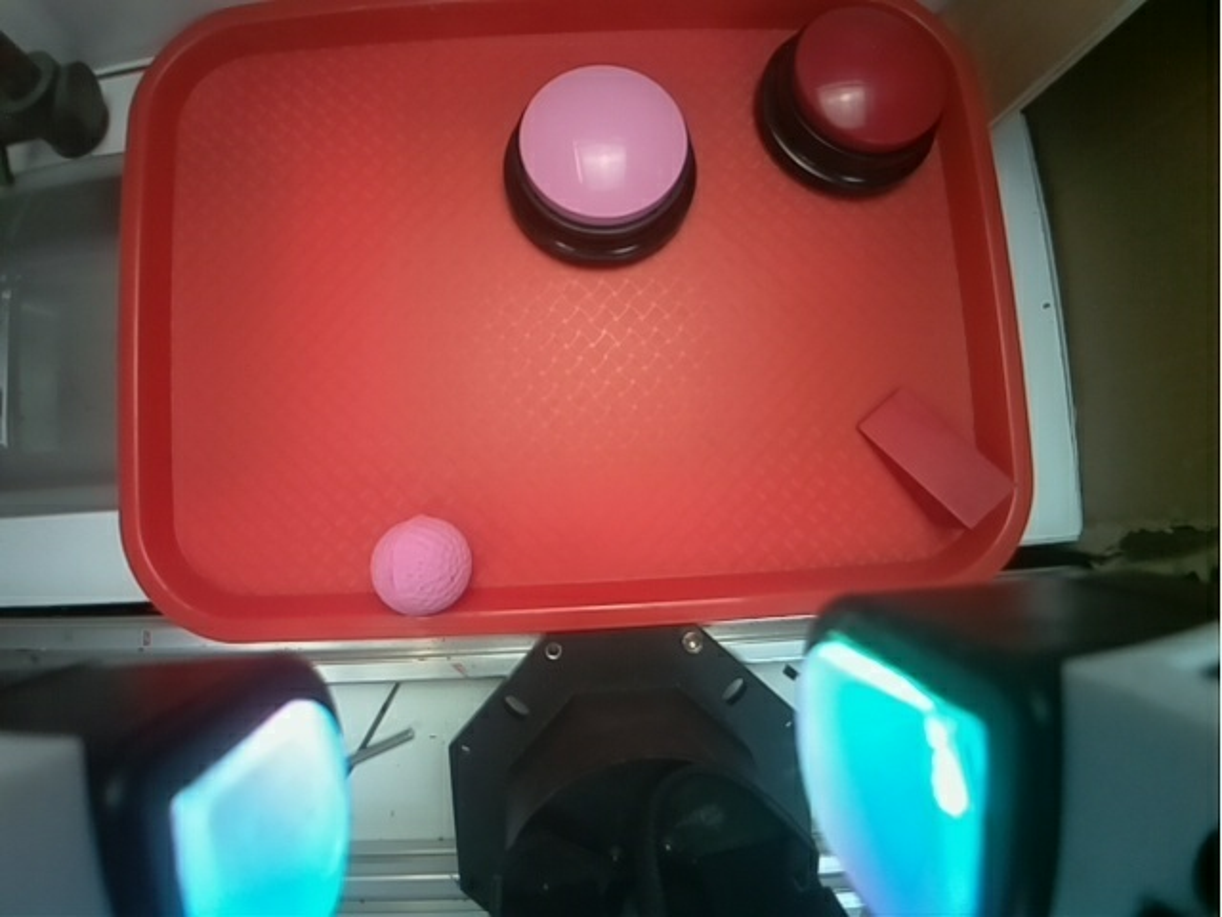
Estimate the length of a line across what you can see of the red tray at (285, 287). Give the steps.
Real size: about 41.7 cm
Opposite edges: (123, 320), (1014, 320)
Size in pixels = 1014 - 123 = 891 px
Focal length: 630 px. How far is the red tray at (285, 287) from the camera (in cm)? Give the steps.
Distance = focal length * real size / size in pixels = 630 * 41.7 / 891 = 29.5 cm
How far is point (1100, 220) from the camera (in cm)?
27.7
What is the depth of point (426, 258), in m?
0.294
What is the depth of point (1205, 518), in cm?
23.8
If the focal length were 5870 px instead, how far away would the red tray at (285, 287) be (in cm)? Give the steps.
Distance = focal length * real size / size in pixels = 5870 * 41.7 / 891 = 274.7 cm
